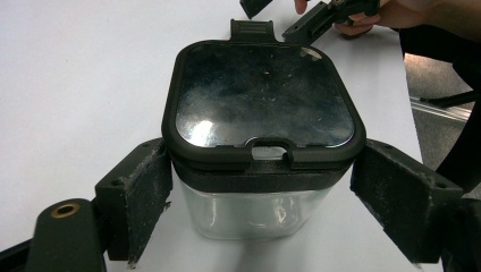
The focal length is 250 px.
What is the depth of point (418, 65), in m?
1.332
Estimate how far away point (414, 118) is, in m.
1.093
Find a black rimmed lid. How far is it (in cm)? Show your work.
Location: (258, 93)
Edge pixels: (169, 95), (347, 95)
Span in the image = 347 - 169 = 178 px
Real span ≈ 6.1 cm
Distance from the camera = focal length * real span / span in the image = 250 * 6.1 / 178 = 8.6 cm
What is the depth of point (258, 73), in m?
0.090
